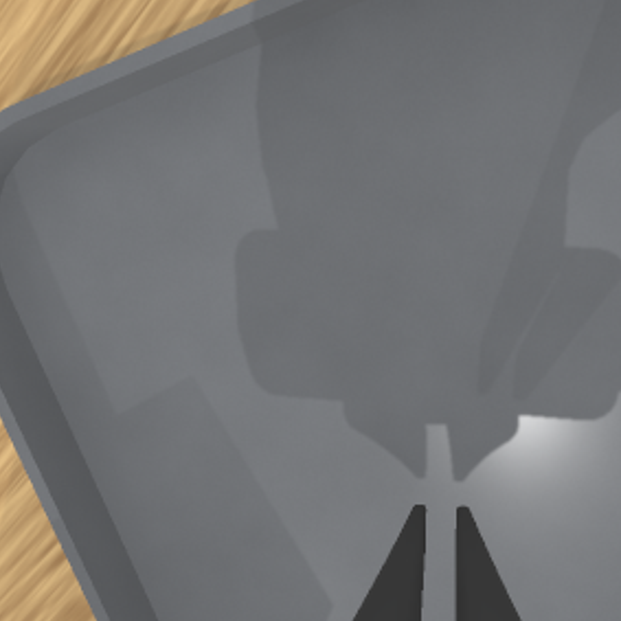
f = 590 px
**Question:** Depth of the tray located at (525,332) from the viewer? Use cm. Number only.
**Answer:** 14.1

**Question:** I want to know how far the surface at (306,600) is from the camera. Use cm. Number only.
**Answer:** 17.7

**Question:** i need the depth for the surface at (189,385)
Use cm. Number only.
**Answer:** 17.2

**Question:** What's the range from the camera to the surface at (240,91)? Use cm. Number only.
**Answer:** 14.9

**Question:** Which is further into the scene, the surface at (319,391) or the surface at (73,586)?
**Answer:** surface at (73,586)

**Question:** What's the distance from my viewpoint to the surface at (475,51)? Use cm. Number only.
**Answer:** 13.0

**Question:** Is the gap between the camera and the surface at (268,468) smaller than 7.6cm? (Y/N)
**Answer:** N.

